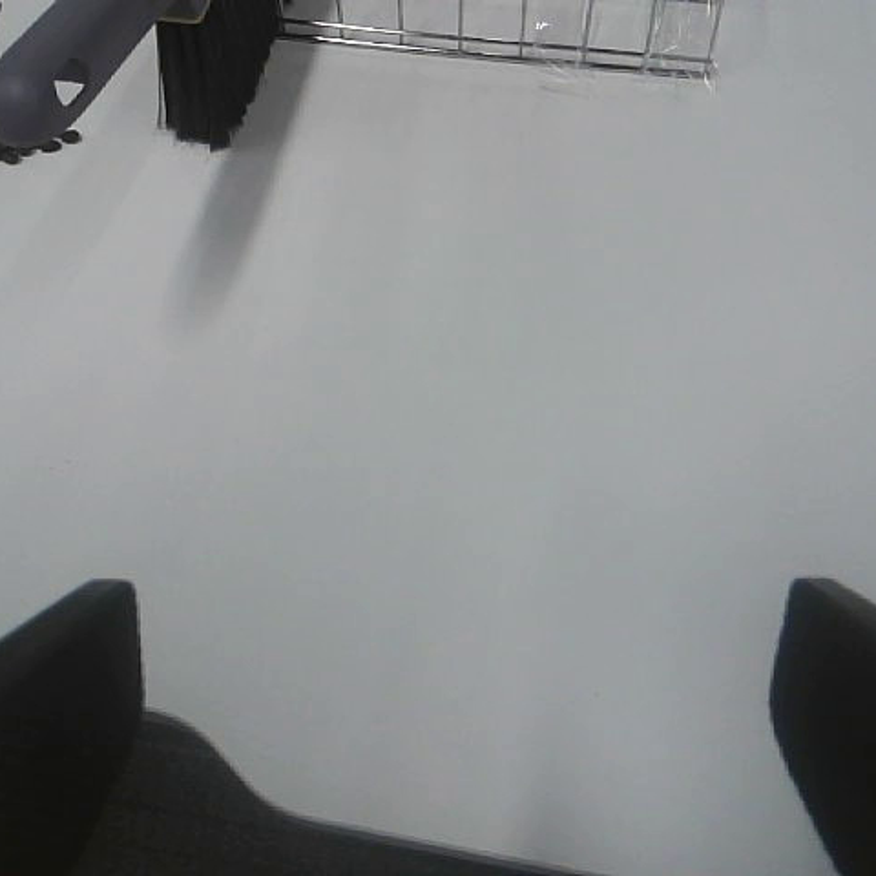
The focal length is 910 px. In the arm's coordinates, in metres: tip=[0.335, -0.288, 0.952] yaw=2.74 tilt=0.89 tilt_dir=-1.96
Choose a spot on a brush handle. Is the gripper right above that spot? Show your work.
Brush handle: at (66, 64)
Going straight down, the gripper lands at: (452, 827)
Gap right in the image ≈ -0.142 m
Gap up in the image ≈ 0.249 m
Image right, in the arm's axes = (cos(yaw), sin(yaw)) = (cos(2.74), sin(2.74)) = (-0.920, 0.391)
Image up, in the arm's axes = (-sin(yaw), cos(yaw)) = (-0.391, -0.920)
Move = gap right × image right + gap up × image up = -0.142 × (-0.920, 0.391) + 0.249 × (-0.391, -0.920) = (0.033, -0.285) m
Target = tip + move = (0.335, -0.288) + (0.033, -0.285) = (0.368, -0.573) m
Length of the move = √(0.033² + (-0.285)²) = 0.287 m
Lined up (within 0.02 m)? 0.287 ≥ 0.02, so no
